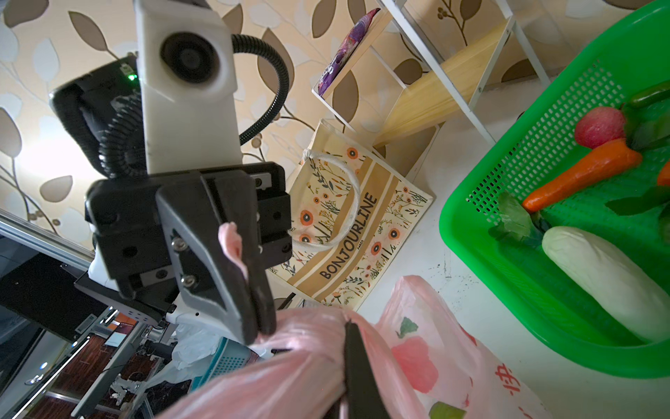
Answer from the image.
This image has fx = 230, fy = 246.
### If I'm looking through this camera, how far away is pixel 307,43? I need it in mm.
647

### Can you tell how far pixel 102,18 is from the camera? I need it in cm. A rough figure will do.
53

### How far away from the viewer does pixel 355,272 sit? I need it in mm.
536

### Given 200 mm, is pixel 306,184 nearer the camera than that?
no

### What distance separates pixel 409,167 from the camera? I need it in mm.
749

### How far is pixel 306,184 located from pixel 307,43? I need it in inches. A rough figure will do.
17

